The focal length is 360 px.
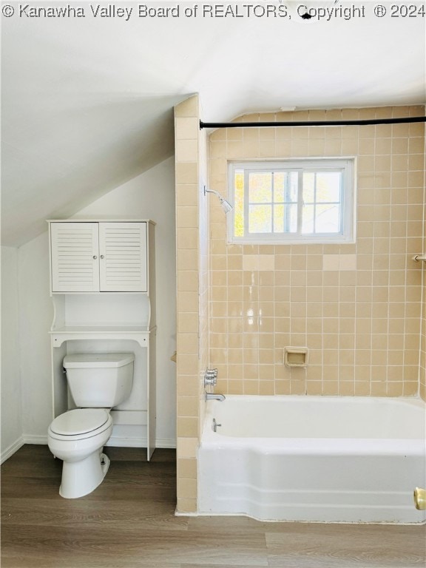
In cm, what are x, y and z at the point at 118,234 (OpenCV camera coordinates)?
(-64, -33, 246)

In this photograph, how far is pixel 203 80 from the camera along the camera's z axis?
178 centimetres

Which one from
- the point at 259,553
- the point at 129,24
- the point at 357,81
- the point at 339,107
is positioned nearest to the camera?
the point at 129,24

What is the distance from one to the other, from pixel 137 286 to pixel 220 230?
70 cm

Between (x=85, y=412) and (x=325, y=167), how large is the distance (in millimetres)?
2353

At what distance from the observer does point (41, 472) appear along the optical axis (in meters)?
2.42

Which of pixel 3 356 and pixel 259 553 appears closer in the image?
pixel 259 553

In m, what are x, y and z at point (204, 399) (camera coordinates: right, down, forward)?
(-0.05, 0.73, 2.27)

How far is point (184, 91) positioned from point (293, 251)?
1.25m

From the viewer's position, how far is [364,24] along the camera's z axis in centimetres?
150

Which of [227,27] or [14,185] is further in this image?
[14,185]

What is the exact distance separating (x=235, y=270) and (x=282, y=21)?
1481 mm

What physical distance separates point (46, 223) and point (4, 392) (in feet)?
4.09

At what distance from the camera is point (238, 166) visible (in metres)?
2.59

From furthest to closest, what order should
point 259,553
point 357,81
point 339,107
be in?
point 339,107 → point 357,81 → point 259,553

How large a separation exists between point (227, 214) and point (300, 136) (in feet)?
2.39

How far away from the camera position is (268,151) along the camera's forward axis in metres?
2.52

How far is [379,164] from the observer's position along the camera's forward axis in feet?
8.08

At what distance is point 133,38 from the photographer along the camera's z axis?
4.23ft

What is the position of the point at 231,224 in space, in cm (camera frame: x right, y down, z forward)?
(14, -43, 261)

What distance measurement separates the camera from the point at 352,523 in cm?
193

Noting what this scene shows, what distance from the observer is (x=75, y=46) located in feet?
3.93

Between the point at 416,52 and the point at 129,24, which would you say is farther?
the point at 416,52
